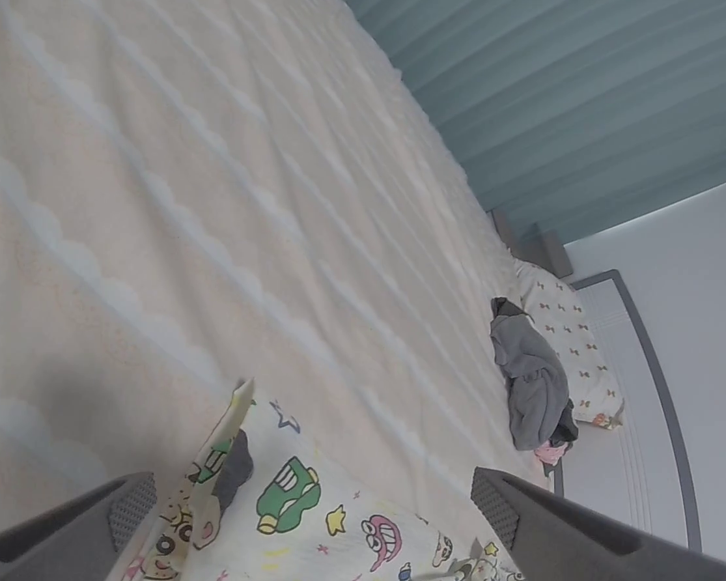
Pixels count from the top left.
By how much does the camera's distance to the spot at (504, 448) exceed its distance to the spot at (181, 124)?
Options: 130.6 cm | 20.4 cm | 70.3 cm | 37.8 cm
37.8 cm
By how much does the camera's distance to the spot at (387, 413) exceed its distance to the spot at (329, 409)?
Options: 2.9 cm | 6.1 cm | 2.0 cm | 4.2 cm
6.1 cm
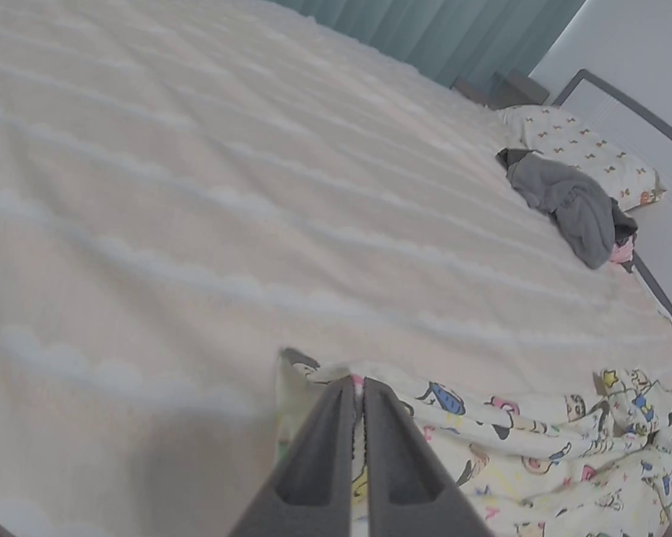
By how much does the camera's distance to the spot at (556, 48) exceed its distance to the spot at (408, 214)?
Options: 44.7 cm | 84.3 cm | 158.8 cm
84.3 cm
By how much does the camera's distance to the spot at (570, 360) exceed its distance to the spot at (137, 246)?
Options: 13.3 cm | 27.7 cm
13.3 cm
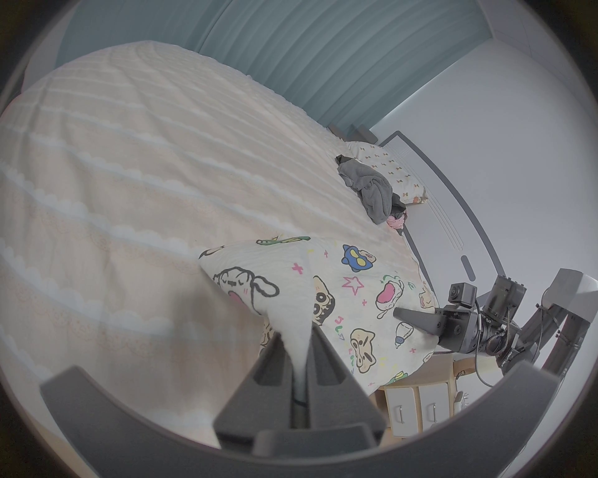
By how much does the camera's distance to the spot at (339, 190) exceed its distance to the spot at (321, 263)?
Options: 67.0 cm | 35.9 cm
35.9 cm
By how much does the camera's distance to the spot at (284, 197) exceed its distance to the spot at (373, 335)?
Options: 23.0 cm | 14.0 cm | 37.7 cm
14.0 cm
